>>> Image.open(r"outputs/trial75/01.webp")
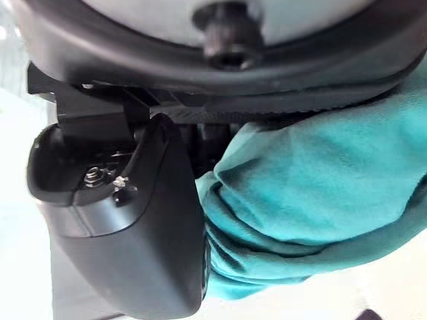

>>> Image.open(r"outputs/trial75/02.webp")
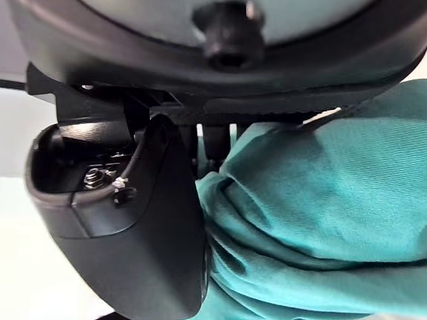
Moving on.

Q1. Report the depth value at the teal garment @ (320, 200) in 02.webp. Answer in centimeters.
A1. 7.5 cm

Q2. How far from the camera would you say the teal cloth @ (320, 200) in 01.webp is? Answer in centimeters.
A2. 8.3 cm

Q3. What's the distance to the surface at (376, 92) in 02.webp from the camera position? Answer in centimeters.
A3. 5.8 cm

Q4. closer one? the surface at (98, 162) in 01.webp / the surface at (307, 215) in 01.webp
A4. The surface at (98, 162) in 01.webp

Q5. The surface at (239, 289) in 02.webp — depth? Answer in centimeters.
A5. 9.3 cm

